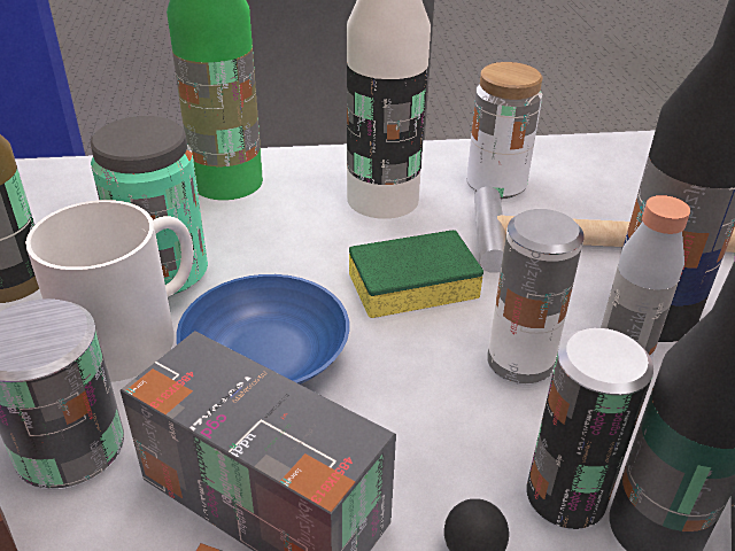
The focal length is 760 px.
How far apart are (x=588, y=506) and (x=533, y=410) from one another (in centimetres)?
10.9

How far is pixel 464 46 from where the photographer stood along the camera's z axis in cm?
275.2

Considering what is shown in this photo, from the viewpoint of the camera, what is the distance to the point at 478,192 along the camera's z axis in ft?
2.551

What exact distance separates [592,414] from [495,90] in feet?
1.327

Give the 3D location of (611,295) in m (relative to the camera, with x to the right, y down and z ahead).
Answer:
(0.189, 0.016, 0.589)

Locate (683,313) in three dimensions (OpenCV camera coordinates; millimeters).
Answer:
(257, 31, 617)

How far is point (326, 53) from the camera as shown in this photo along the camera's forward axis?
5.834 feet

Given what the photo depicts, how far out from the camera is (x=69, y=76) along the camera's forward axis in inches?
97.86

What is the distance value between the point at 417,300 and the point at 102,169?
277 millimetres

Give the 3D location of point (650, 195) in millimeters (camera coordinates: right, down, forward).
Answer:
(215, -61, 578)

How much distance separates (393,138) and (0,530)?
17.97 inches

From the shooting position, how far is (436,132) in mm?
2222

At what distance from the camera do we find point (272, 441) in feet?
1.424

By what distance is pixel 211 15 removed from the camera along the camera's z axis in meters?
0.682

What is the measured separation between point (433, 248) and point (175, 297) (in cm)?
23.3

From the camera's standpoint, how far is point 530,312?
0.545 meters

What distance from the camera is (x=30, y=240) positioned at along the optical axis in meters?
0.549
